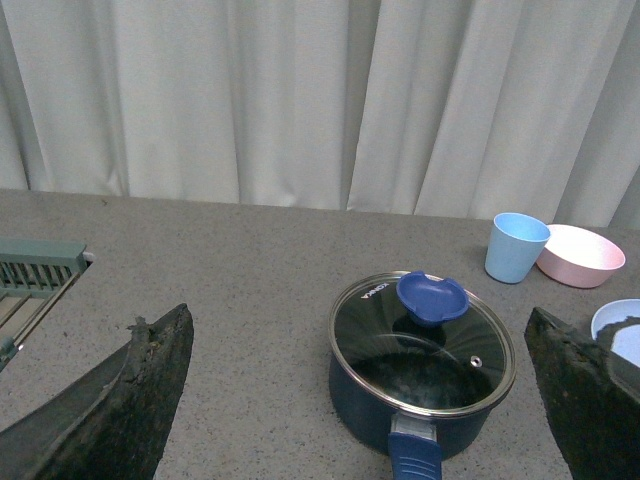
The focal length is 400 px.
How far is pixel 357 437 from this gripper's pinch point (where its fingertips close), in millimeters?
306

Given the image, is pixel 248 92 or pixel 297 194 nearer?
pixel 248 92

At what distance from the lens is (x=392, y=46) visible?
56.5 centimetres

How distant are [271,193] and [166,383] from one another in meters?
0.658

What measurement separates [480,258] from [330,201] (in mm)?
272

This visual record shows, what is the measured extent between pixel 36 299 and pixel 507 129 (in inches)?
30.59

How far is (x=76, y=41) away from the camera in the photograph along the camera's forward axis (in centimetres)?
59.6

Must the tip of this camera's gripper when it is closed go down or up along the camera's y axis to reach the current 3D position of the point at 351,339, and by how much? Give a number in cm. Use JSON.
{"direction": "down", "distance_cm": 6.4}

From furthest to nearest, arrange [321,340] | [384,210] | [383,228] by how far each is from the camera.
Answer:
1. [384,210]
2. [383,228]
3. [321,340]

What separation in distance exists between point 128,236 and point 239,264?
19.3cm

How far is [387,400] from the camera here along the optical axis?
307 mm

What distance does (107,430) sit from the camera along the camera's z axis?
0.215 feet

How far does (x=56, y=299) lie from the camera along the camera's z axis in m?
0.501

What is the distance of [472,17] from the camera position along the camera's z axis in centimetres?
54.0

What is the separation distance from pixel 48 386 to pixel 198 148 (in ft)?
1.385

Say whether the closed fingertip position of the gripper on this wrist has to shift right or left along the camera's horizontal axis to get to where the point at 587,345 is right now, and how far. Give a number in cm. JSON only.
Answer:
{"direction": "right", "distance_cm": 4.5}

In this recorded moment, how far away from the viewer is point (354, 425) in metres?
0.356

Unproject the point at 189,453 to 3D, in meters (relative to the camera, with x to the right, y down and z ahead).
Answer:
(-0.113, 0.179, 0.344)

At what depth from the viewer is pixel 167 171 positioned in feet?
2.311

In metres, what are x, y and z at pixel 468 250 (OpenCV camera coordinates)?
(0.243, 0.006, 0.650)

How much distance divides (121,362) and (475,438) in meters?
0.387

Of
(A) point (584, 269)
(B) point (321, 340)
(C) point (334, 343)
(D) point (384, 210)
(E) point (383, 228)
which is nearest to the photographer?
(C) point (334, 343)

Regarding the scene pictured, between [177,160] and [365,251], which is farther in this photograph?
[177,160]

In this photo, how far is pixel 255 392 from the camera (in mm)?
399

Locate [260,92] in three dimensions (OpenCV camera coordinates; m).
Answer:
(-0.093, -0.243, 0.628)

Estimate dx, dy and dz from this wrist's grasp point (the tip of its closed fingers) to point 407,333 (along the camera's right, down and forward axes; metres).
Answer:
(0.071, 0.062, 0.267)
